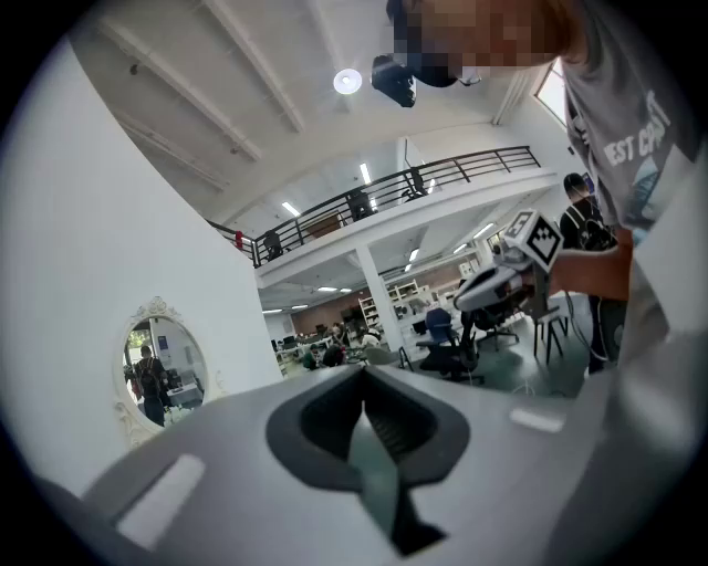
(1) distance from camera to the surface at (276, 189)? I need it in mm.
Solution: Looks like 4115mm.
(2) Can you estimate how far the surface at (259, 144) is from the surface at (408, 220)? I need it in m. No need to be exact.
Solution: Roughly 4.65m in a straight line.
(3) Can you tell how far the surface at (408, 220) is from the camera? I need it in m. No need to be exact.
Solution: Depth: 3.13m.
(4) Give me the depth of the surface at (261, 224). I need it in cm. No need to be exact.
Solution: I'd say 548cm.
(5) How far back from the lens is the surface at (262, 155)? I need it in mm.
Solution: Close to 3677mm.
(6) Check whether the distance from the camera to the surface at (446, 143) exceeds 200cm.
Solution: Yes.
